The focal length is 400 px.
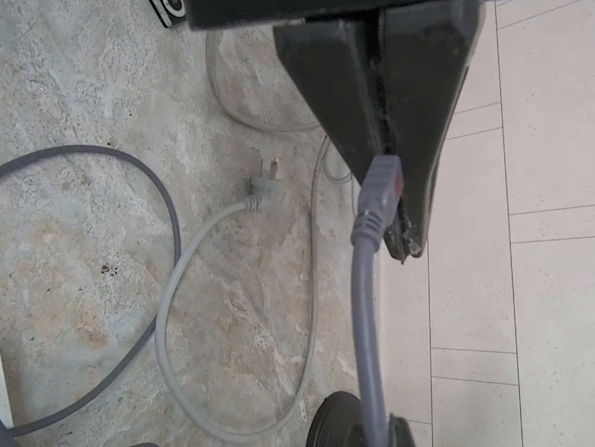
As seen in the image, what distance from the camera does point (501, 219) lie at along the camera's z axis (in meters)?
0.502

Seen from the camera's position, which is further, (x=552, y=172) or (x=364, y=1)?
(x=552, y=172)

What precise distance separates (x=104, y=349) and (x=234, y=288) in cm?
12.1

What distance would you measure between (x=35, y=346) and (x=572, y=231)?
53.2 centimetres

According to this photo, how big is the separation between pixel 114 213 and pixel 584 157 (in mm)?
517

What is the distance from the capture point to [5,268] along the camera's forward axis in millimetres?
283

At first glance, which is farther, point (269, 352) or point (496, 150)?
point (496, 150)

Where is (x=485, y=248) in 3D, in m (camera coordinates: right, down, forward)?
(0.260, 0.033, 0.511)

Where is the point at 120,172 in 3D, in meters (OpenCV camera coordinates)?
(-0.133, -0.037, 0.341)

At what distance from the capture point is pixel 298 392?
453 mm

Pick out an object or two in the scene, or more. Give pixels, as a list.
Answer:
- cable [366, 315]

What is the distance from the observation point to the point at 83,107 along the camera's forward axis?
32.6 cm

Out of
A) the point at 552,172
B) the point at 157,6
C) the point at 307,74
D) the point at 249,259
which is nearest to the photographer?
the point at 307,74

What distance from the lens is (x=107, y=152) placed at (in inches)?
13.09

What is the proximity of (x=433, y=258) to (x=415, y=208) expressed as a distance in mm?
463

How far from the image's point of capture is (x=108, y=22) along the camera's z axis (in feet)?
1.131

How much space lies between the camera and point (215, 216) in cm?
37.2

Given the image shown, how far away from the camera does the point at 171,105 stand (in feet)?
1.244
